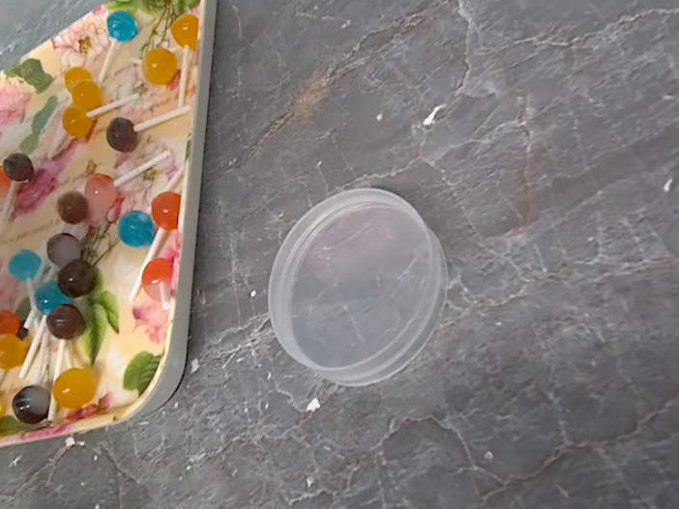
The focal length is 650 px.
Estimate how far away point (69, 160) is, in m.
0.325
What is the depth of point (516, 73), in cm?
19.9
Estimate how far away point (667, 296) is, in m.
0.153
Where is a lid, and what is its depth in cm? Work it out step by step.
Pixel: (359, 267)
Endpoints: (305, 364), (410, 207)
Size in the image = sqrt((410 - 305)**2 + (364 - 207)**2) = 189 px
Physical size ~ 5.5 cm
Depth = focal length * physical size / size in the image = 650 * 5.5 / 189 = 18.9 cm
